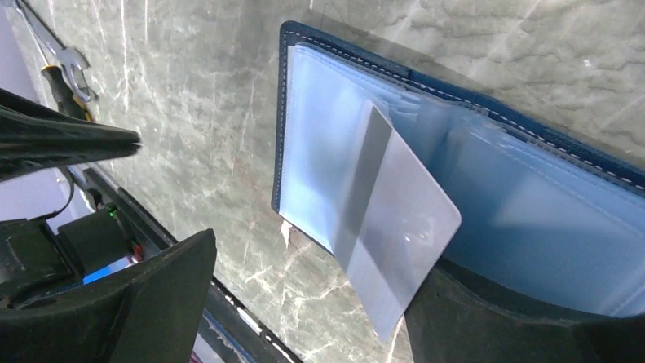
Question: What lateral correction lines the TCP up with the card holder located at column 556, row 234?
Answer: 7.3 cm to the right.

